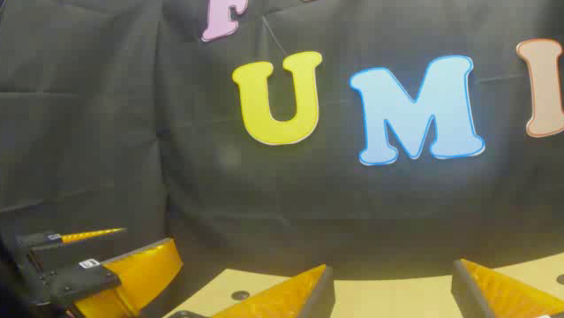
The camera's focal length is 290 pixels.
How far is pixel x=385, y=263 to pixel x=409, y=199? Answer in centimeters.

~26 cm

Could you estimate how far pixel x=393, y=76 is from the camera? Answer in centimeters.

~74 cm

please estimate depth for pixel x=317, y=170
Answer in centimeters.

~88 cm

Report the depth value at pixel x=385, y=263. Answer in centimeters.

~80 cm

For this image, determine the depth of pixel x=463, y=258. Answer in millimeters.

~678 mm

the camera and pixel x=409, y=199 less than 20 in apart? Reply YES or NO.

NO

